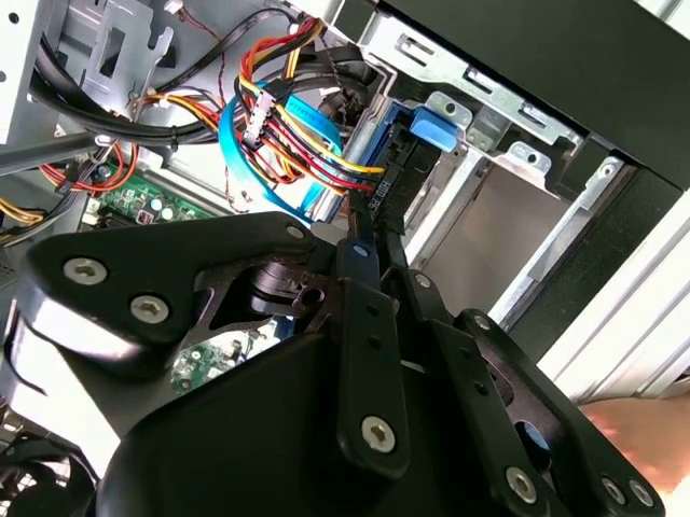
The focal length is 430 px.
Q1. Based on this photo, what's the distance between the spot at x=488, y=135 and the spot at x=368, y=429 (cm)? Leave out the unit.
A1. 13.4

Q2. Say the depth of the spot at x=444, y=200. (Unit: cm) Leave out the unit.
A2. 17.2

Q3. How much further away from here is the spot at x=360, y=309 than the spot at x=368, y=429 (cm)? Leave out the unit.
A3. 2.7

Q4. Roughly how much farther back than the spot at x=488, y=135 is the spot at x=651, y=401 (cm)? Leave out the unit.
A4. 22.3

Q5. How far into the scene is the spot at x=662, y=455, counting from the camera (cm)? Leave out the unit.
A5. 36.0

Q6. how far between the spot at x=651, y=401 and the spot at x=360, y=309
(Unit: cm) Leave out the unit.
A6. 42.4

